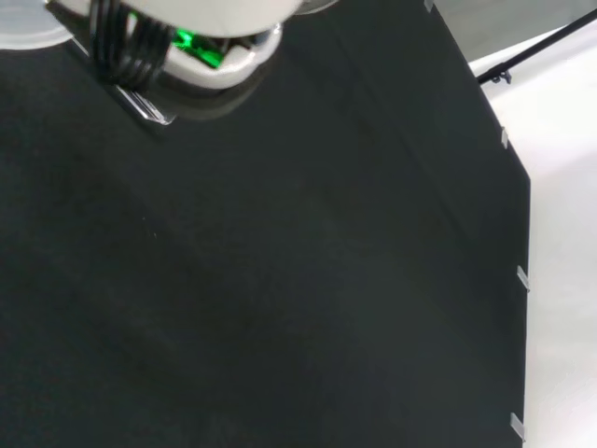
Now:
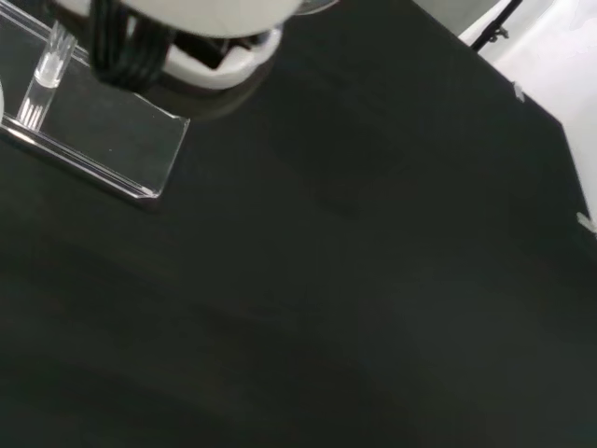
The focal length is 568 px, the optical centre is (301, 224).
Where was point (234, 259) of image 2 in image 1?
[219, 210]
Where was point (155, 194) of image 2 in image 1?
[165, 121]
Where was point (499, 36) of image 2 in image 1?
[502, 79]
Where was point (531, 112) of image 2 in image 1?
[508, 160]
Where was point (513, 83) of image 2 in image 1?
[502, 128]
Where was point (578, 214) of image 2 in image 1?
[518, 267]
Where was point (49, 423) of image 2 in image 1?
[7, 313]
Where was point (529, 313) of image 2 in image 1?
[453, 342]
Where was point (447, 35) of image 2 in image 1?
[462, 61]
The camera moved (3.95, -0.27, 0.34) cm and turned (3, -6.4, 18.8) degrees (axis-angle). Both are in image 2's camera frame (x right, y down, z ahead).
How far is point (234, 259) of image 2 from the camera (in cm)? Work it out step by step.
Same point in image 1: (219, 210)
Lens distortion: small
Corrected for the turn = (219, 210) rotated by (-3, 6.4, -18.8) degrees = (287, 256)
Disparity in x = 287 - 234 = 53 px
Pixels from centre = 287 - 301 = -14 px
Depth = (focal length * move right - pixels from centre * move ahead) / disparity = (568 * 3.95 - (-14) * 0.34) / 53 = (2243.6 - (-4.76)) / 53 = 2248.36 / 53 = 42.4 cm
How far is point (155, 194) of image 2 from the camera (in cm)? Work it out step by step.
Same point in image 1: (165, 121)
Lens distortion: small
Corrected for the turn = (165, 121) rotated by (-3, 6.4, -18.8) degrees = (210, 191)
Disparity in x = 210 - 155 = 55 px
Pixels from centre = 210 - 301 = -91 px
Depth = (focal length * move right - pixels from centre * move ahead) / disparity = (568 * 3.95 - (-91) * 0.34) / 55 = (2243.6 - (-30.94)) / 55 = 2274.54 / 55 = 41.4 cm
